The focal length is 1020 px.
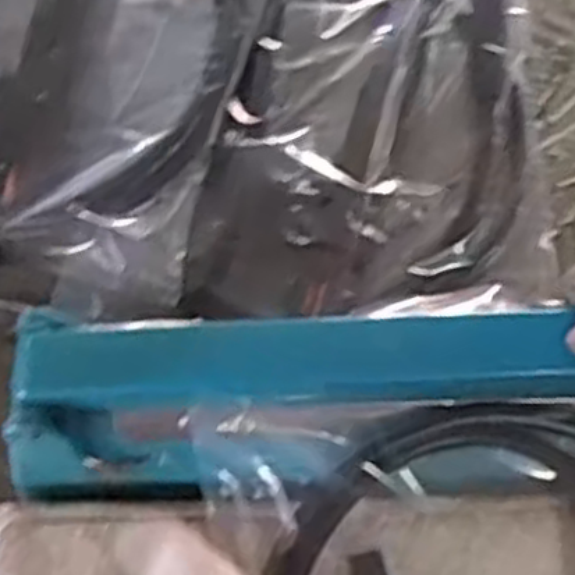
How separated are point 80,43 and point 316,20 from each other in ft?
0.44

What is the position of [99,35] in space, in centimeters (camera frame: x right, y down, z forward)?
(-10.3, -13.8, 55.4)

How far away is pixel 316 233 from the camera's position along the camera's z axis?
49.3 cm

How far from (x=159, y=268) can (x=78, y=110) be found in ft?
0.33

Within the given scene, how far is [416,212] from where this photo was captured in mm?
528

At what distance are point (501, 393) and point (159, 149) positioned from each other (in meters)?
0.22

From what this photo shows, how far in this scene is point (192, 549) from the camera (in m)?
0.34

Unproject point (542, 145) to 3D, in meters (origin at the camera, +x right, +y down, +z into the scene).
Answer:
(0.138, -0.077, 0.547)

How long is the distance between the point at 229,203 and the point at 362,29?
0.442ft

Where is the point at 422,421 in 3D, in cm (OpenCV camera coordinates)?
(5.4, 5.4, 41.1)

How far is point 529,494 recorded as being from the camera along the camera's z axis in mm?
416

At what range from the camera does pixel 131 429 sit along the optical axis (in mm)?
430

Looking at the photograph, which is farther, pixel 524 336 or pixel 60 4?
pixel 60 4

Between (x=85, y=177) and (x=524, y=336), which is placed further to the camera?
(x=85, y=177)

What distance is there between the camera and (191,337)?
0.40m

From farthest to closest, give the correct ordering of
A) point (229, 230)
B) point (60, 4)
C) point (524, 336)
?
point (60, 4)
point (229, 230)
point (524, 336)

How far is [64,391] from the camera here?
0.40 metres

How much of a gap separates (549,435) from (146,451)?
0.17 meters

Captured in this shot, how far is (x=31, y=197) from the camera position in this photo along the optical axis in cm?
50.5

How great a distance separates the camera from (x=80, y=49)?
0.55 m

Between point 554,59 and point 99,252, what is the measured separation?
27.7 centimetres

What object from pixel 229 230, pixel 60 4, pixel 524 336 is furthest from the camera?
pixel 60 4
